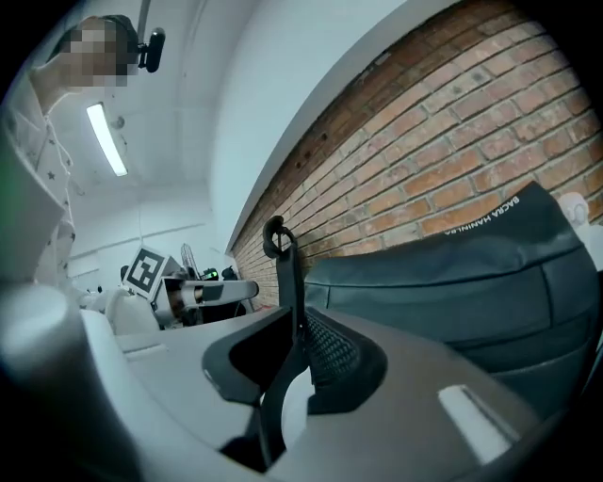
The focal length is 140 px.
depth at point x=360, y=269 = 15.0 centimetres
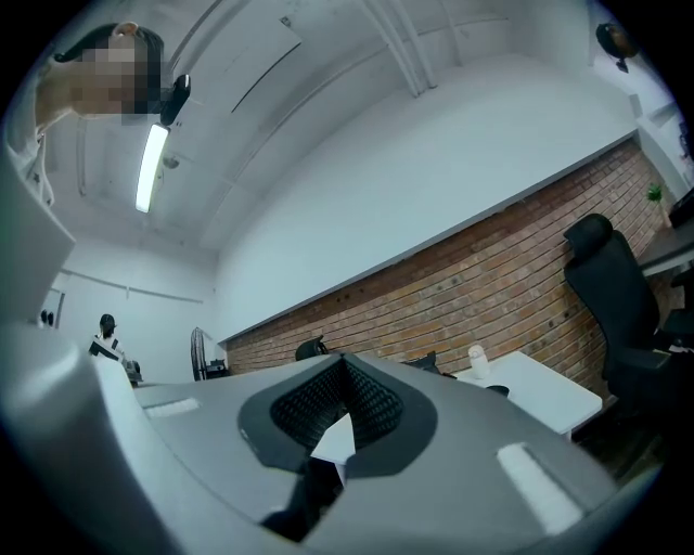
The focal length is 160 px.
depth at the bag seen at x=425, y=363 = 48.8 centimetres
